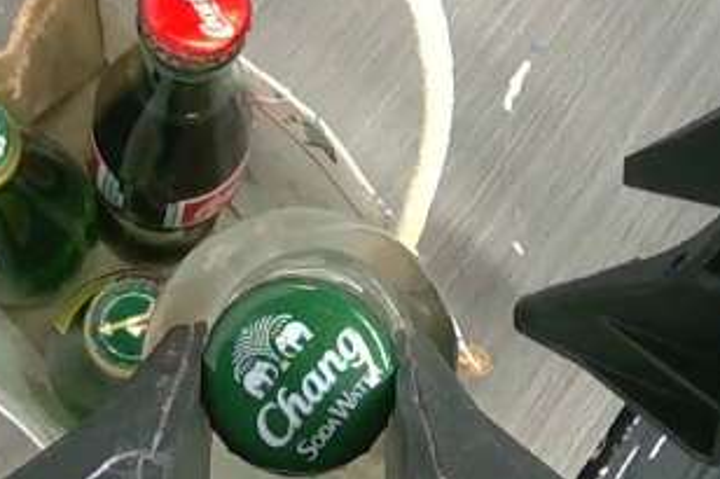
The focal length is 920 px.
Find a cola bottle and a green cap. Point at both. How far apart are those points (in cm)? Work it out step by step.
Cola bottle: pixel (169, 148), depth ≈ 28.3 cm
Green cap: pixel (298, 358), depth ≈ 12.4 cm
Gap across the image ≈ 6.1 cm
Depth gap = 28.3 - 12.4 = 15.9 cm
Total distance = sqrt(gap across the image^2 + depth gap^2) = sqrt(6.1^2 + 15.9^2) = 17.0 cm
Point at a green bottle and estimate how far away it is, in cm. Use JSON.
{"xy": [38, 192], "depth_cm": 32.1}
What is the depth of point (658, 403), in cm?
28.0
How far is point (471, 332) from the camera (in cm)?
48.0
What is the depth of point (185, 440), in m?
0.096
